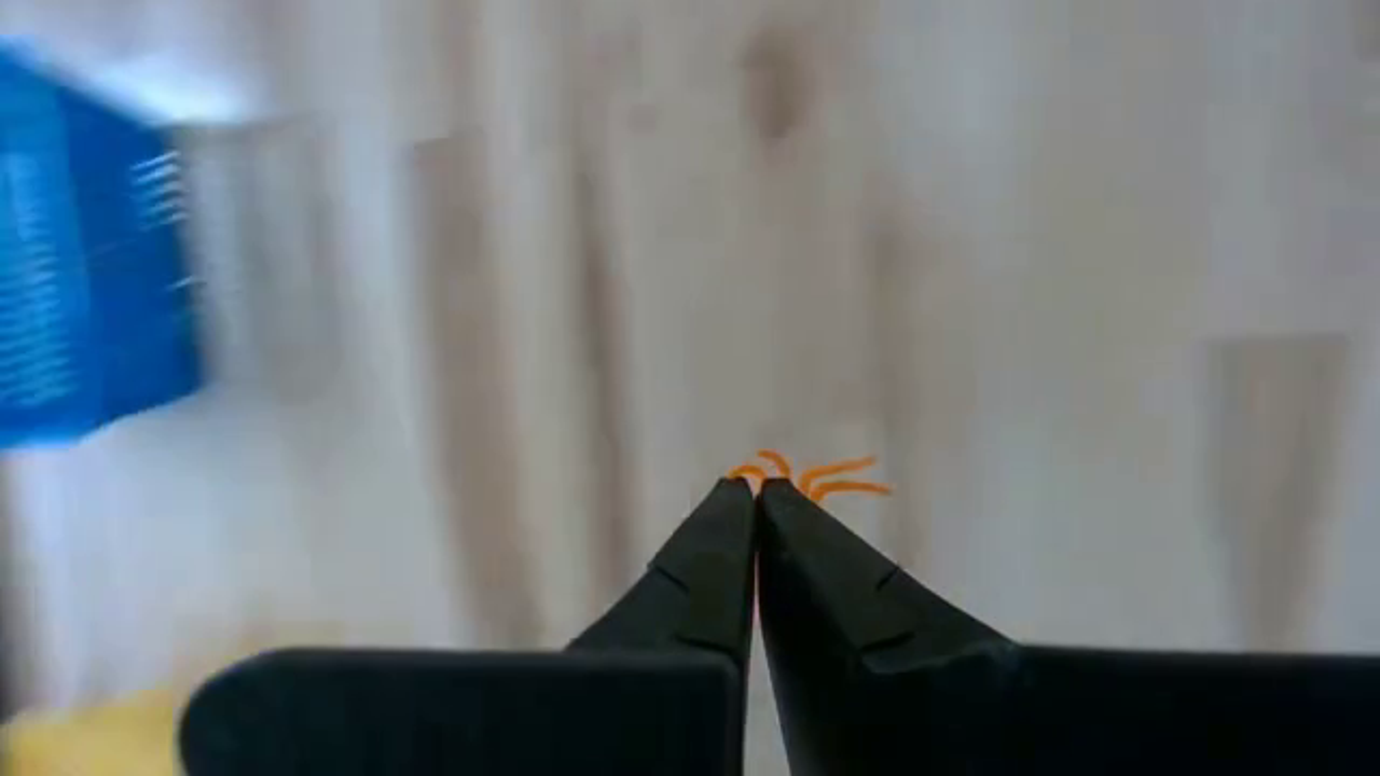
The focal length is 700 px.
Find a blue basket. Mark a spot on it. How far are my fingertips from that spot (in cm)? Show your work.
Where the fingertips would meet: at (759, 515), depth ≈ 11.0 cm
Blue basket: at (98, 322), depth ≈ 27.7 cm
Ahead = object depth - fingertip depth = 27.7 - 11.0 = 16.7 cm
Right of the fingertips ≈ -24.9 cm
Down from the fingertips ≈ -4.8 cm
Straight-line distance = √(ahead² + right² + down²) = √(16.7² + (-24.9)² + (-4.8)²) = 30.4 cm
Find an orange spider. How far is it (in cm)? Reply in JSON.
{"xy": [816, 473], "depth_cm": 23.6}
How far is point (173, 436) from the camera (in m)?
0.333
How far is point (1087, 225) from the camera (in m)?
0.202
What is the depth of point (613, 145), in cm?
24.5
